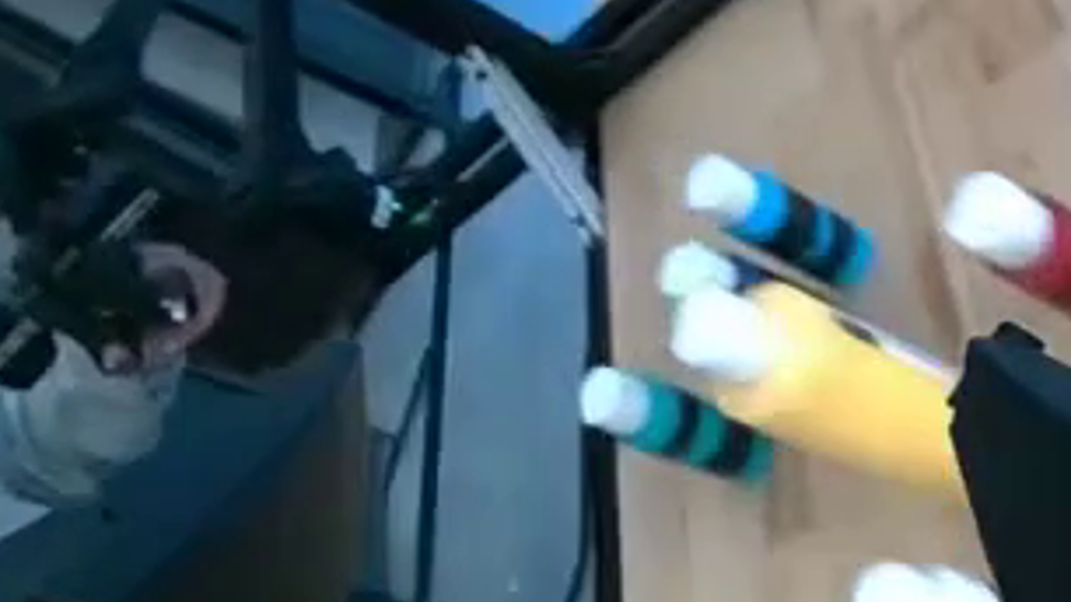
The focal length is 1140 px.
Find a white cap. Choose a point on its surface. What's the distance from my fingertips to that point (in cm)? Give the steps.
Where the fingertips would meet: pixel (684, 382), depth ≈ 10.9 cm
White cap: pixel (995, 222), depth ≈ 38.0 cm
Forward = object depth - fingertip depth = 38.0 - 10.9 = 27.1 cm
Right of the fingertips ≈ 13.1 cm
Down from the fingertips ≈ -0.7 cm
Distance = √(forward² + right² + down²) = √(27.1² + 13.1² + (-0.7)²) = 30.1 cm
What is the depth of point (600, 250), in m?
0.75
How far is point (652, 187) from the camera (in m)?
0.73
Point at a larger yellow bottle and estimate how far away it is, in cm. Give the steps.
Position in the image: (817, 379)
Edges: (794, 445), (857, 324)
Size in pixels = √((857 - 794)² + (445 - 324)²) = 136 px
True size ≈ 4.7 cm
Depth = focal length · true size / size in pixels = 1140 · 4.7 / 136 = 39.4 cm
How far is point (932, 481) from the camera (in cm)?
42.6
